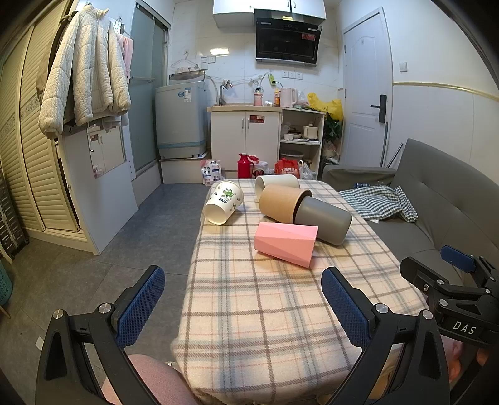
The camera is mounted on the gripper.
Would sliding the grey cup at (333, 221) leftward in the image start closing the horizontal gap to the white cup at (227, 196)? yes
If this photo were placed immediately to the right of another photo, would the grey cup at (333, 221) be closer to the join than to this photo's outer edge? no
